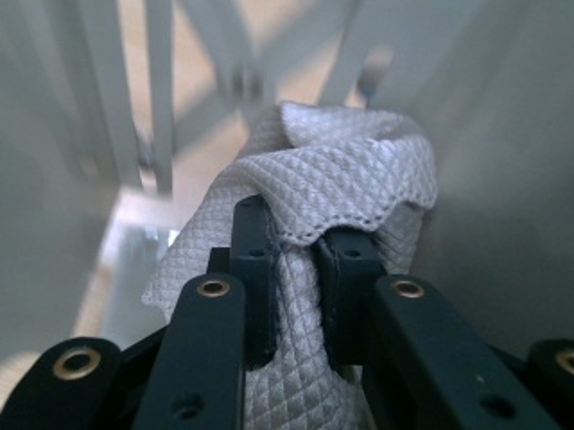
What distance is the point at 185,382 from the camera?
50 mm

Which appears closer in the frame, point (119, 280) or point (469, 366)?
point (469, 366)

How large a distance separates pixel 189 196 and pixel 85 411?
163 millimetres

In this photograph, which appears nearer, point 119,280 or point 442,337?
point 442,337

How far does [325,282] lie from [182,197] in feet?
0.45

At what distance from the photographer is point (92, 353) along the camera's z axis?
0.192 feet

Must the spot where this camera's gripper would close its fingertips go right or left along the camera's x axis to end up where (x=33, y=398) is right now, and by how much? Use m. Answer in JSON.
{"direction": "left", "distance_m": 0.033}

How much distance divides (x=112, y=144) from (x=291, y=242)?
153 mm

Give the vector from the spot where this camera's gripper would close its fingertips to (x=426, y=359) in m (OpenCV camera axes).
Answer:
(0.020, 0.014, -0.056)

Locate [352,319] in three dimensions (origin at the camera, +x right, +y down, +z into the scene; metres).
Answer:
(0.013, 0.021, 0.080)

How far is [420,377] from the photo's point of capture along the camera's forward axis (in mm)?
56

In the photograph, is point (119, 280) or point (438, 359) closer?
point (438, 359)

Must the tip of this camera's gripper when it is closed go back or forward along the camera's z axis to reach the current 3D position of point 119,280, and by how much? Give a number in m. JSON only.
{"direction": "forward", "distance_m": 0.062}

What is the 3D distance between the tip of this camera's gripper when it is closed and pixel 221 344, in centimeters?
5.8

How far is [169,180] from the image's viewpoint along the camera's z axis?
20.7 cm

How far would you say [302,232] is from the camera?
90 millimetres

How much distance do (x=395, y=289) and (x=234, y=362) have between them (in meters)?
0.03

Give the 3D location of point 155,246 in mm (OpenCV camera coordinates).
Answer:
(-65, 15, 187)

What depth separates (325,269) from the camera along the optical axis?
3.33 inches

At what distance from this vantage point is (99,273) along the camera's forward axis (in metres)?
0.17

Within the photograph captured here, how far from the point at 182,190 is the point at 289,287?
0.444 ft

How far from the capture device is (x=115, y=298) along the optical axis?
171mm

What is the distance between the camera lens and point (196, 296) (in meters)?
0.07

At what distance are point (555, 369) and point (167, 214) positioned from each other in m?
0.17

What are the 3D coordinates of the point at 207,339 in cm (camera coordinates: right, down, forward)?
(-1.2, 1.9, 5.8)
